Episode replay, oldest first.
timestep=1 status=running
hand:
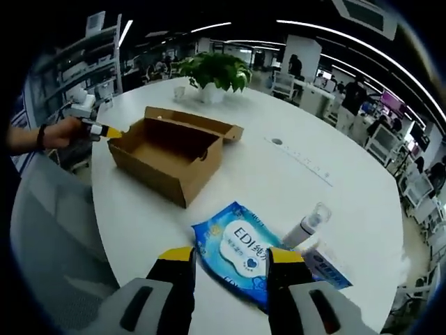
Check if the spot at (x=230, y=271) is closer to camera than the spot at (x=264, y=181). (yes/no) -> yes
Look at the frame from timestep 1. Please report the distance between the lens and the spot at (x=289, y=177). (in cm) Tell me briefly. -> Somewhere near 38.3 cm.
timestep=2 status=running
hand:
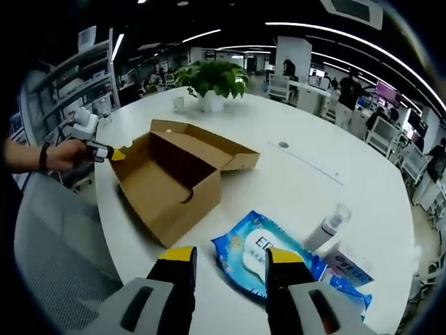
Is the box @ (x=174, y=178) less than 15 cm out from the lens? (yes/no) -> no
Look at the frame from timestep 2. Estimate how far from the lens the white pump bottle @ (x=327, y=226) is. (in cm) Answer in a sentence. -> The white pump bottle @ (x=327, y=226) sits about 17.3 cm away.
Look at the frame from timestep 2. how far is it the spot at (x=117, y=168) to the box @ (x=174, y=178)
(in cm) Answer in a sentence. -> It comes to 18.1 cm.
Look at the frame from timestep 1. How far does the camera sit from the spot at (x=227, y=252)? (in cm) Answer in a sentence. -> I'd say 20.8 cm.
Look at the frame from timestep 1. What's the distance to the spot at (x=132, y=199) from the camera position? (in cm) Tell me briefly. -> 28.8 cm or so.
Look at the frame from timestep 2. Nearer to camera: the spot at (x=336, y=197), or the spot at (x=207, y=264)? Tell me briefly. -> Should be the spot at (x=207, y=264).
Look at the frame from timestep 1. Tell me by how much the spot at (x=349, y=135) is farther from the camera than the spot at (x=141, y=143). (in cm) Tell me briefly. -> Just about 152.9 cm.
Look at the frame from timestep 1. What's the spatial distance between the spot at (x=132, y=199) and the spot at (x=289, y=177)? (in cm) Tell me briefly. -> About 40.5 cm apart.
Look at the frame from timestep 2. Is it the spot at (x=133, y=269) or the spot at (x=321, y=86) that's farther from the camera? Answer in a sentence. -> The spot at (x=321, y=86), it's more distant.
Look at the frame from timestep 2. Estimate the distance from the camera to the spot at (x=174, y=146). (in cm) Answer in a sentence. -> The camera is 33.8 cm from the spot at (x=174, y=146).
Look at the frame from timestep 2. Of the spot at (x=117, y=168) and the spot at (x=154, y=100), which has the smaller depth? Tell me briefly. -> Should be the spot at (x=117, y=168).
